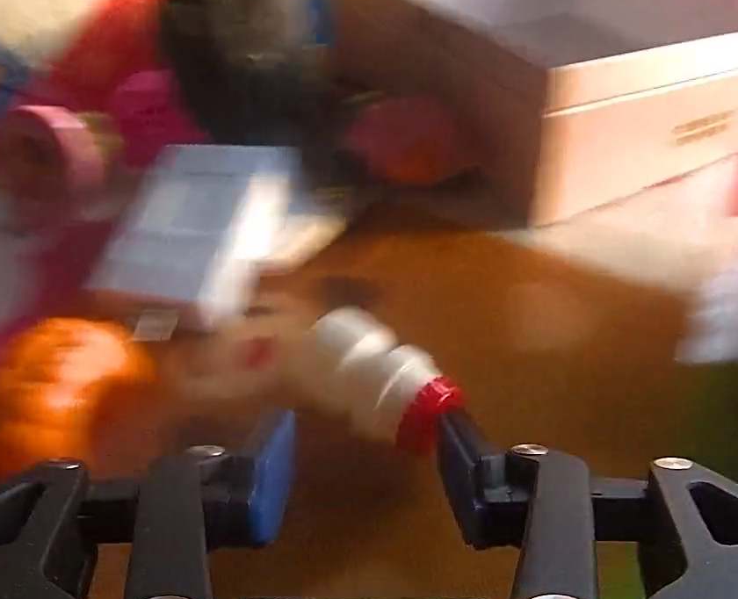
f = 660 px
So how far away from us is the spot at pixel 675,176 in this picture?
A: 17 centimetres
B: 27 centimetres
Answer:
B
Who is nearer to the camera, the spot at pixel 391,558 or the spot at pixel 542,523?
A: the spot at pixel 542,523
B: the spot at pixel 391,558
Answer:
A
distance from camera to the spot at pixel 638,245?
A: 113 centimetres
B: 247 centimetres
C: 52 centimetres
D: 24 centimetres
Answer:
D
